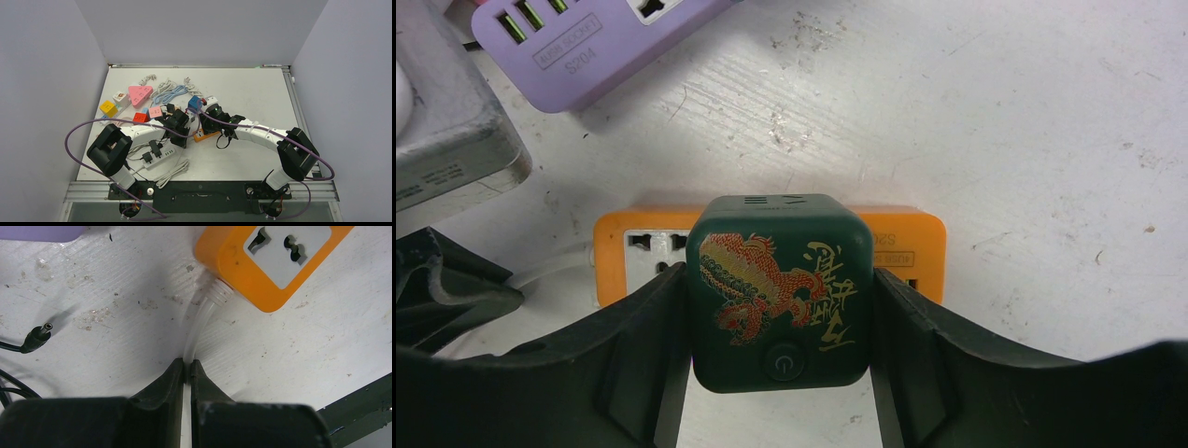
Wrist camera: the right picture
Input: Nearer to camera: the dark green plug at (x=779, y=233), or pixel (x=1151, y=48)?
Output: The dark green plug at (x=779, y=233)
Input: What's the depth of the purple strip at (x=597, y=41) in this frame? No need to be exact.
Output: Approximately 173 millimetres
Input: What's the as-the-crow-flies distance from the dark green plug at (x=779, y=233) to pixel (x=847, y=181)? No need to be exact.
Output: Approximately 105 millimetres
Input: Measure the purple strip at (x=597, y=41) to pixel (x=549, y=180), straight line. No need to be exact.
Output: Approximately 81 millimetres
